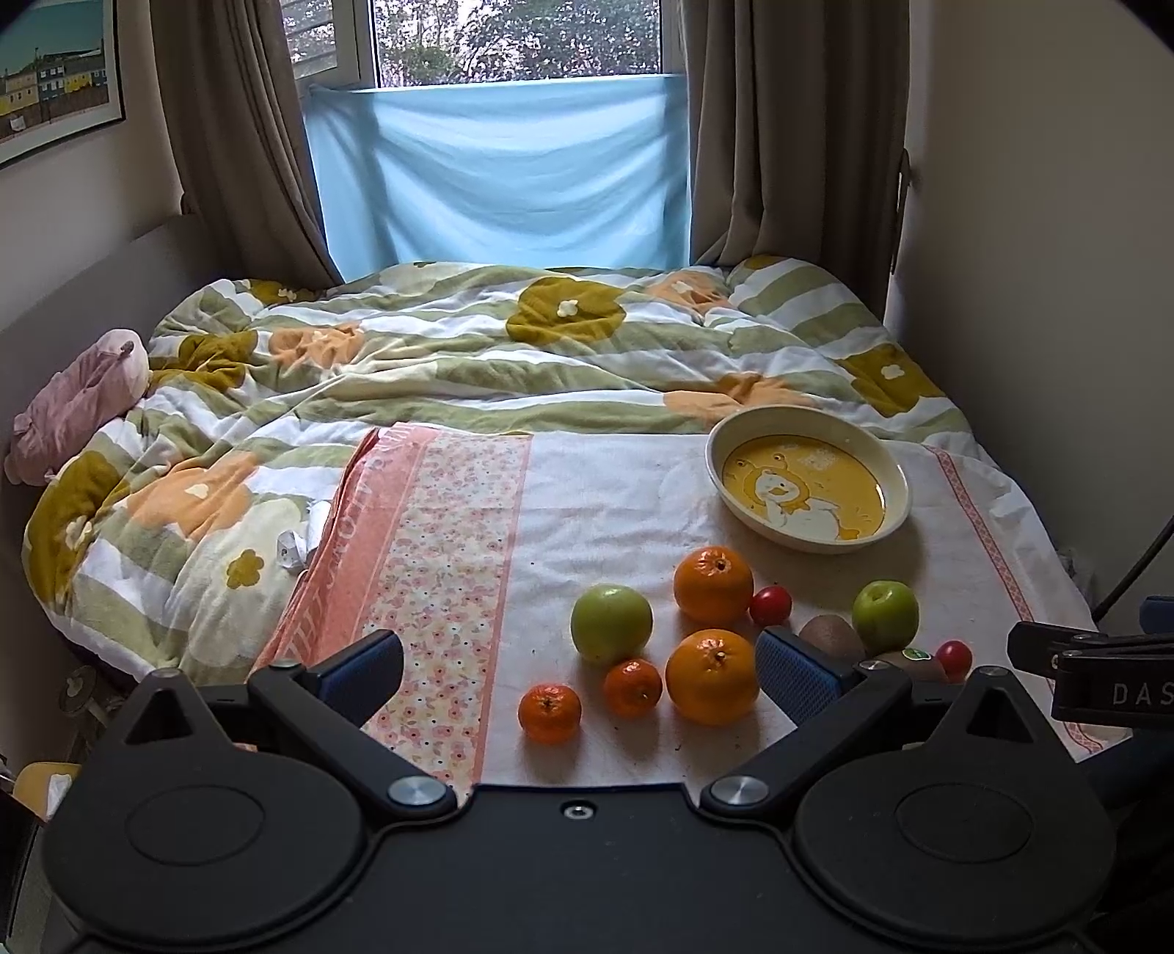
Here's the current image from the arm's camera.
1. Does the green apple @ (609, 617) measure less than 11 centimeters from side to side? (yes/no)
yes
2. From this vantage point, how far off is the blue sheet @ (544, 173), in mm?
1405 millimeters
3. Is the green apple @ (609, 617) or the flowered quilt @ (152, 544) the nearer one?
the green apple
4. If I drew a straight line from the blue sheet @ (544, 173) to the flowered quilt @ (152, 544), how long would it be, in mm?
1405 millimeters
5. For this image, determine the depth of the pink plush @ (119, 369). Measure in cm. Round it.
78 centimeters
